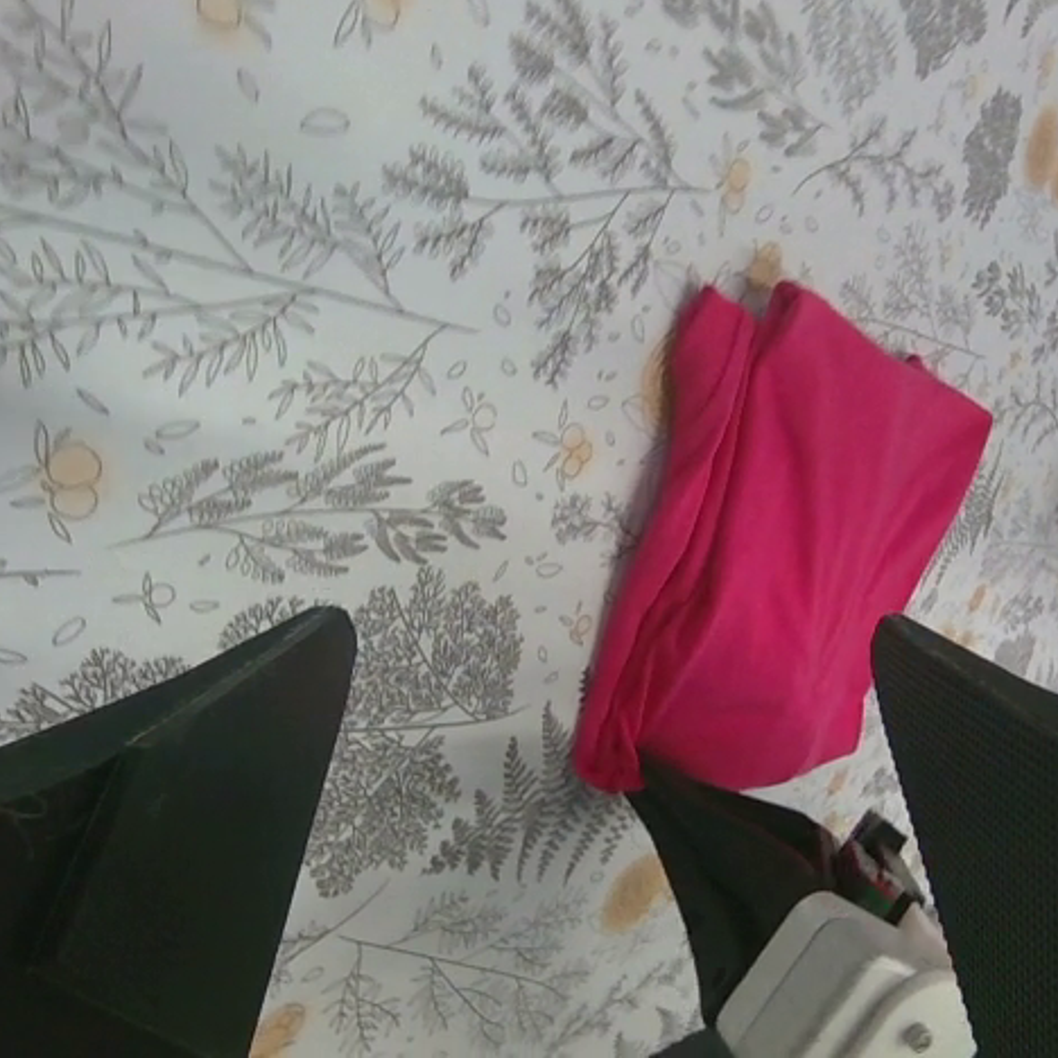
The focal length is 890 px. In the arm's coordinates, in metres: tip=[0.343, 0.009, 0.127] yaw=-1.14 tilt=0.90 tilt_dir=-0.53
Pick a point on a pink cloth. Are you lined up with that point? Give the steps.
Pink cloth: pixel (824, 457)
Going straight down, the gripper lands at: (293, 474)
Gap right in the picture ≈ 0.195 m
Gap up in the picture ≈ -0.036 m
Picture right, in the arm's axes = (cos(yaw), sin(yaw)) = (cos(-1.14), sin(-1.14)) = (0.418, -0.909)
Picture up, in the arm's axes = (-sin(yaw), cos(yaw)) = (0.909, 0.418)
Move = gap right × picture right + gap up × picture up = 0.195 × (0.418, -0.909) + (-0.036) × (0.909, 0.418) = (0.049, -0.192) m
Target = tip + move = (0.343, 0.009) + (0.049, -0.192) = (0.392, -0.183) m
Length of the move = √(0.049² + (-0.192)²) = 0.198 m
Lined up (within 0.02 m)? 0.198 ≥ 0.02, so no
